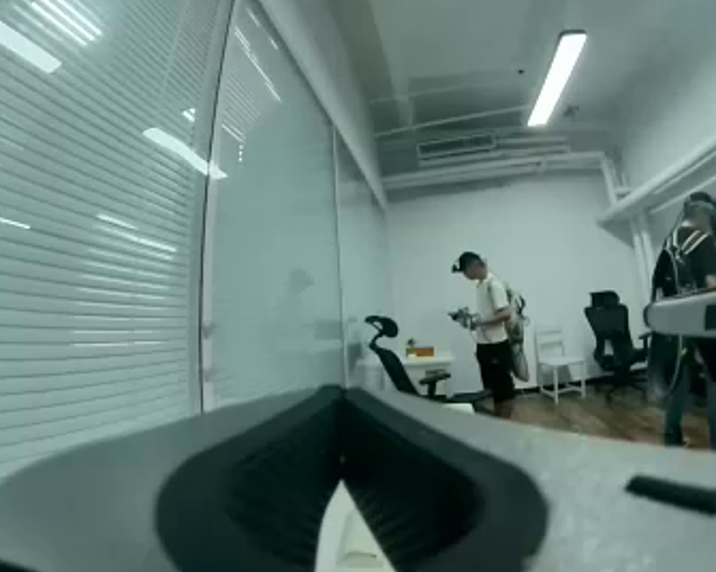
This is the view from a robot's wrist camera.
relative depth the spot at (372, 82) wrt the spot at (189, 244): 201.6 cm
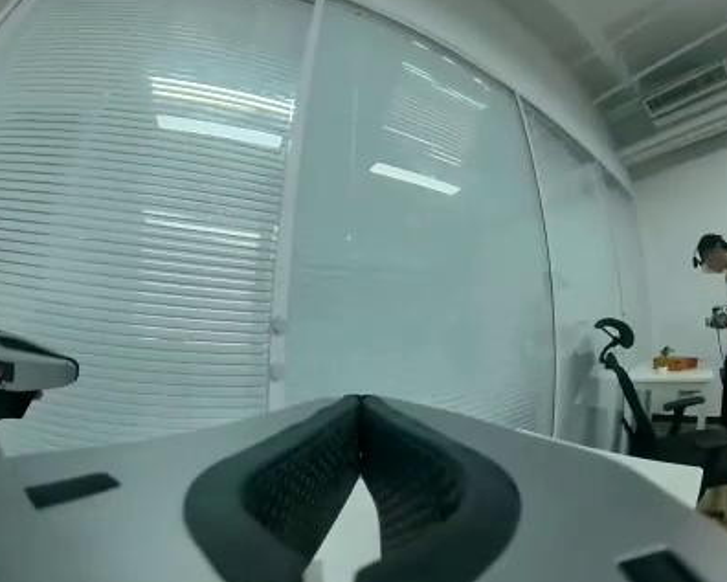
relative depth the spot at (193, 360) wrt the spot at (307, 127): -11.4 cm
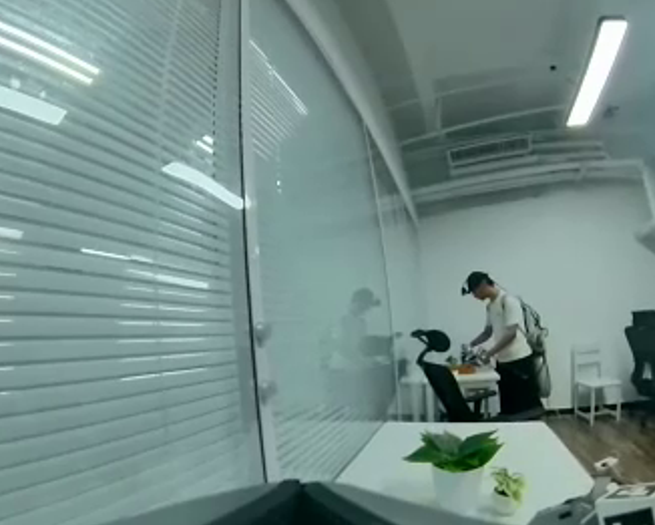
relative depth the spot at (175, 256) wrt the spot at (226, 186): -12.6 cm
